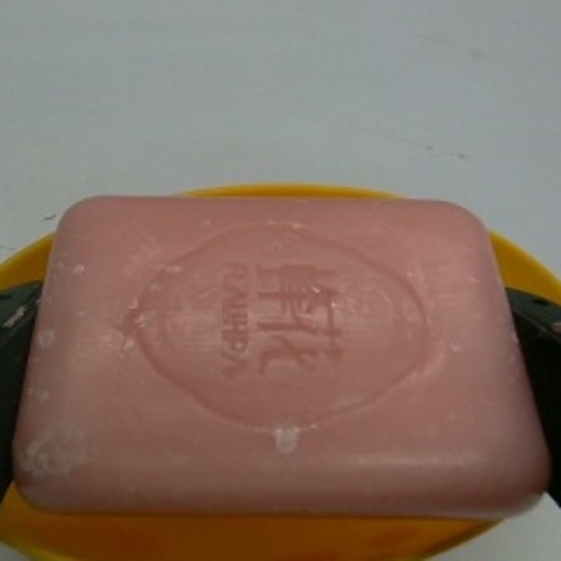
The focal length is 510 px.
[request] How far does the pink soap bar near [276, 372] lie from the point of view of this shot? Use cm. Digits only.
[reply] 6.5
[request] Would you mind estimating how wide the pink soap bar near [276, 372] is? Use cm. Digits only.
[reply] 4.4
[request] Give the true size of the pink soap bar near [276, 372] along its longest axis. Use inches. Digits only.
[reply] 2.6
